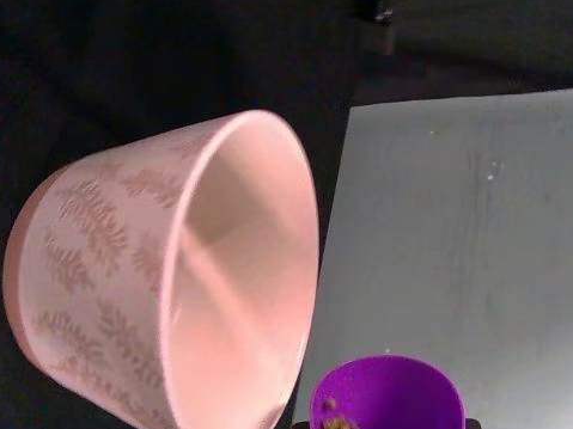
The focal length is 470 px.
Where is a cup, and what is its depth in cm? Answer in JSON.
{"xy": [160, 259], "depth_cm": 12.5}
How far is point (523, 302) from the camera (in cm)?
73.5
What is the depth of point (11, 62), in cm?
15.4
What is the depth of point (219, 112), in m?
0.284
